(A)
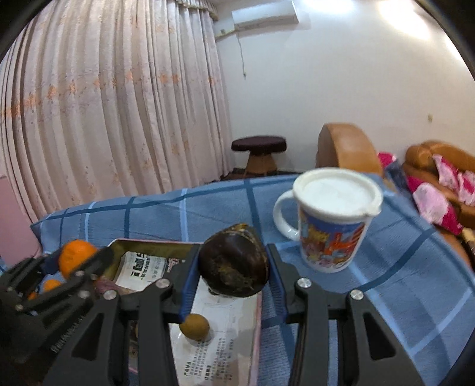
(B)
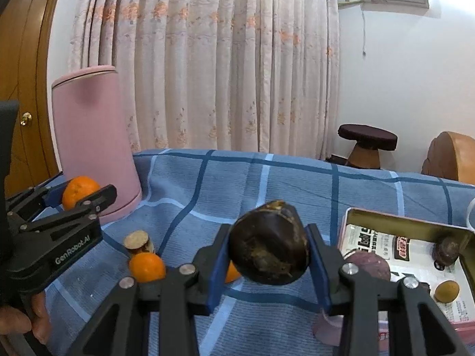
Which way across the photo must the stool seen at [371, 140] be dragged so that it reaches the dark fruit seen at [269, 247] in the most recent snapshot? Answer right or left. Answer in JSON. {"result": "left"}
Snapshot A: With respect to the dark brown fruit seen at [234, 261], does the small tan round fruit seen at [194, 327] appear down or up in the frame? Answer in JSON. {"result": "down"}
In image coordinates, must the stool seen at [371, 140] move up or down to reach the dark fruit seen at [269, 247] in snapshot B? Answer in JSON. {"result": "down"}
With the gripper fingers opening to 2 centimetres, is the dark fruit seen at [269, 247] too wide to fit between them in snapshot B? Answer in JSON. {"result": true}
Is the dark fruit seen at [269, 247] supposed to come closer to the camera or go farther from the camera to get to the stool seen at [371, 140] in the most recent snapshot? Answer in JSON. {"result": "farther"}
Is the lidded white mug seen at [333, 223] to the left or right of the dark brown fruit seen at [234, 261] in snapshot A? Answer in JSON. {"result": "right"}
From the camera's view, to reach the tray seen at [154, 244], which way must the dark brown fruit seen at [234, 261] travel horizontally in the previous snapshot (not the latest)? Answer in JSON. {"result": "left"}
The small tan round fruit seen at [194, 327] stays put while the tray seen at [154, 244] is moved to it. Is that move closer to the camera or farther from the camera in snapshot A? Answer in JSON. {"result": "closer"}
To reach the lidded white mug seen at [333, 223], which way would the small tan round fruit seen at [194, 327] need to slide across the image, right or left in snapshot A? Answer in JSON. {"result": "right"}
